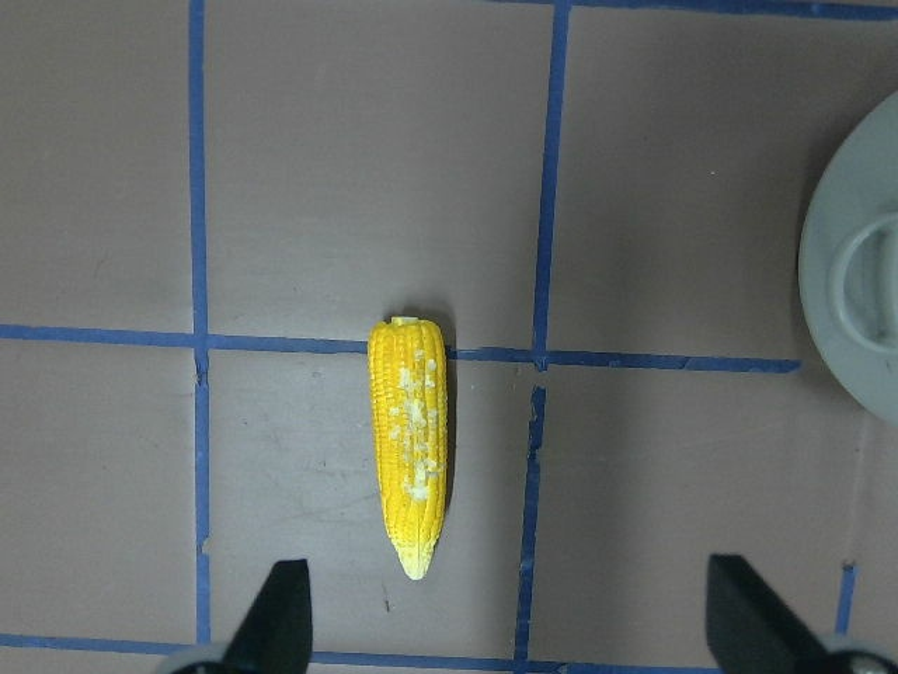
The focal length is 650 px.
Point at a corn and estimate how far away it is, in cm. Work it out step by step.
Pixel: (407, 354)
Edge pixels: (404, 317), (420, 578)
Size in pixels = √((420 - 404)² + (578 - 317)²) = 261 px
Physical size ≈ 18.0 cm
Depth = focal length × physical size / size in pixels = 650 × 18.0 / 261 = 44.8 cm
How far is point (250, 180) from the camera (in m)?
0.439
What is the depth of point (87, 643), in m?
0.491
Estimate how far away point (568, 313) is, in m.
0.451
